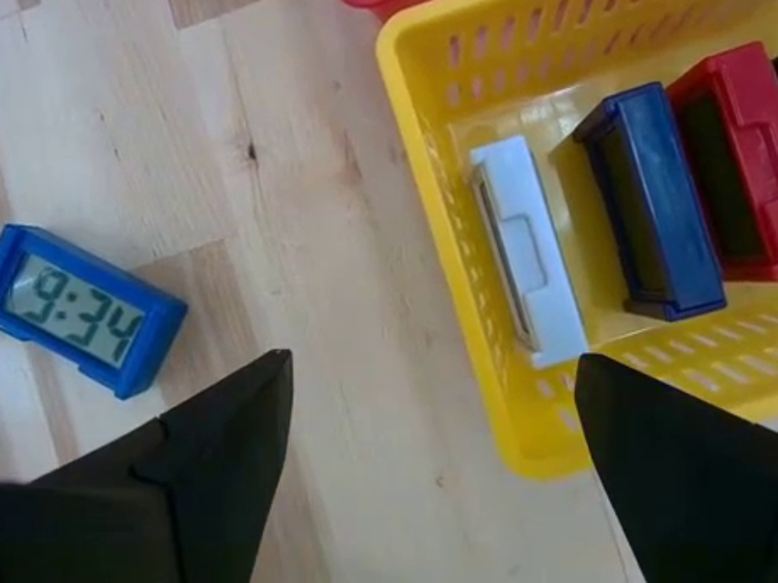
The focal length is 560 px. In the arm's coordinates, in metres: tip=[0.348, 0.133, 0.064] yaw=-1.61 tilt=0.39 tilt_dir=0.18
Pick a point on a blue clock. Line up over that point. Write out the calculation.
Blue clock: at (77, 327)
Spot straight below the gripper: (439, 341)
Error right in the picture ≈ -0.119 m
Error up in the picture ≈ 0.004 m
Picture right, in the arm's axes = (cos(yaw), sin(yaw)) = (cos(-1.61), sin(-1.61)) = (-0.039, -0.999)
Picture up, in the arm's axes = (-sin(yaw), cos(yaw)) = (0.999, -0.039)
Move = error right × picture right + error up × picture up = -0.119 × (-0.039, -0.999) + 0.004 × (0.999, -0.039) = (0.009, 0.119) m
Goal = tip + move = (0.348, 0.133) + (0.009, 0.119) = (0.357, 0.252) m
Length of the move = √(0.009² + 0.119²) = 0.119 m
Lined up to begin with (within 0.02 m)? 0.119 ≥ 0.02, so no
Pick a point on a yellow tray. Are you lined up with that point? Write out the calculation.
Yellow tray: at (521, 439)
Spot straight below the gripper: (439, 341)
Error right in the picture ≈ 0.020 m
Error up in the picture ≈ -0.018 m
Picture right, in the arm's axes = (cos(yaw), sin(yaw)) = (cos(-1.61), sin(-1.61)) = (-0.039, -0.999)
Picture up, in the arm's axes = (-sin(yaw), cos(yaw)) = (0.999, -0.039)
Move = error right × picture right + error up × picture up = 0.020 × (-0.039, -0.999) + (-0.018) × (0.999, -0.039) = (-0.019, -0.019) m
Goal = tip + move = (0.348, 0.133) + (-0.019, -0.019) = (0.329, 0.114) m
Length of the move = √((-0.019)² + (-0.019)²) = 0.027 m
Lined up (within 0.02 m)? 0.027 ≥ 0.02, so no
